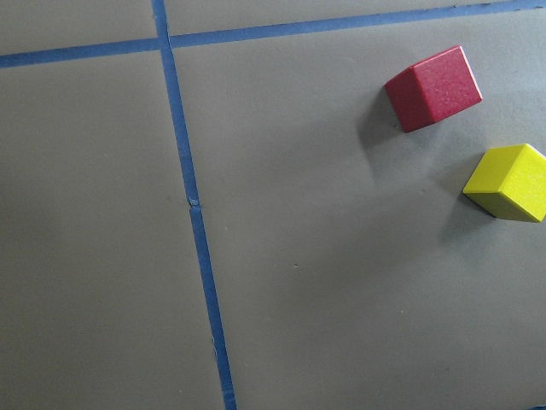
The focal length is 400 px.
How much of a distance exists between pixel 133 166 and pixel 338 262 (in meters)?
0.192

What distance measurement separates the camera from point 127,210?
323 mm

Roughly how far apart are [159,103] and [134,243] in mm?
116

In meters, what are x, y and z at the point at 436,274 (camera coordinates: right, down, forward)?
(0.151, 0.062, 0.368)

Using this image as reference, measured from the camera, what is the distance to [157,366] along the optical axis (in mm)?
329

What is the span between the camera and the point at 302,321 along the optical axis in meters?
0.349

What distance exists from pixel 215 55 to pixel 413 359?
0.323m

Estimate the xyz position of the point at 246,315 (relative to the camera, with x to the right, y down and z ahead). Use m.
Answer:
(-0.023, 0.093, 0.341)

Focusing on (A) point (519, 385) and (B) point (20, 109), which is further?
(A) point (519, 385)

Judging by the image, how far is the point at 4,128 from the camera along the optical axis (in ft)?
1.004

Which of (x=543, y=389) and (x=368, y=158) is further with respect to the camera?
(x=543, y=389)

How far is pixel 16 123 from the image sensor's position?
0.307m

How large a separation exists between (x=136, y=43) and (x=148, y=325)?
229mm

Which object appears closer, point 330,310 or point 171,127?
point 171,127

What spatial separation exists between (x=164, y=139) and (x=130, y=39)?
0.084 metres

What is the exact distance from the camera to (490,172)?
1.142ft

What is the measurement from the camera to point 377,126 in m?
0.355

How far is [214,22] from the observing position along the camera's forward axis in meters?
0.329

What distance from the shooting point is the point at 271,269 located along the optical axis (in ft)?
1.126

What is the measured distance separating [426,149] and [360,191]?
0.242 feet

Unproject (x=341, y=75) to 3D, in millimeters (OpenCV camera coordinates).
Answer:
(60, -116, 348)
